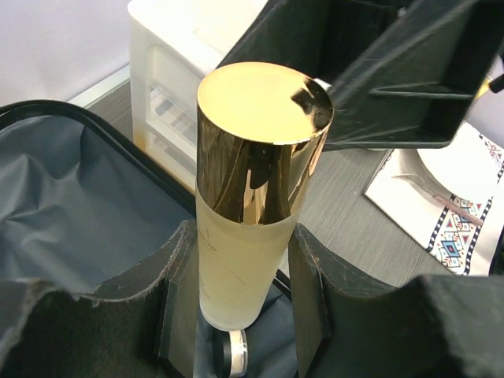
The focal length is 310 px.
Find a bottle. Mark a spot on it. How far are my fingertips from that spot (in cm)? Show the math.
Where the fingertips would meet: pixel (245, 228), depth ≈ 14.9 cm
Bottle: pixel (264, 116), depth ≈ 9.6 cm
Ahead = object depth - fingertip depth = 9.6 - 14.9 = -5.3 cm
Right of the fingertips ≈ 0.7 cm
Down from the fingertips ≈ -4.1 cm
Straight-line distance = sqrt(ahead^2 + right^2 + down^2) = sqrt((-5.3)^2 + 0.7^2 + (-4.1)^2) = 6.7 cm
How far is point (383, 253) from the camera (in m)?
0.53
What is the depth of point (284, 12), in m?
0.17
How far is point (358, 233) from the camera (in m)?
0.53
